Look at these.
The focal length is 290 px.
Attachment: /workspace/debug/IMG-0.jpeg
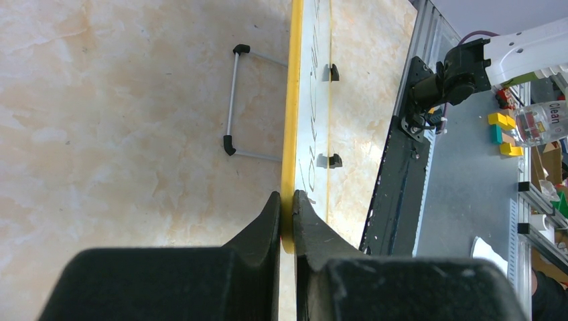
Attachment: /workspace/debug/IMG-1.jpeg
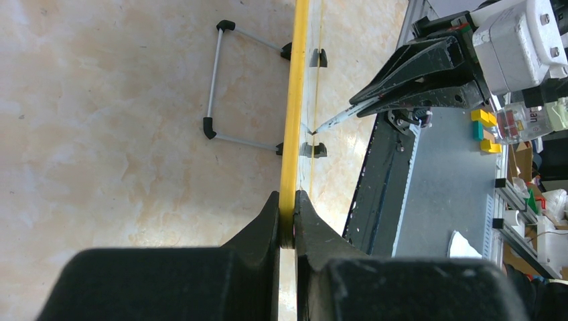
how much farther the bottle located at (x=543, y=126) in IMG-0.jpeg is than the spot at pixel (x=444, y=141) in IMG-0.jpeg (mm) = 147
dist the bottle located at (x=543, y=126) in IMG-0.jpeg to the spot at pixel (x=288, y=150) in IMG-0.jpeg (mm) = 956
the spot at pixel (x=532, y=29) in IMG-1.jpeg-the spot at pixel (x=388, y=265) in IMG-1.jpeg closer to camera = spot at pixel (x=388, y=265) in IMG-1.jpeg
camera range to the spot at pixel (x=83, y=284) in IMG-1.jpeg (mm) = 31
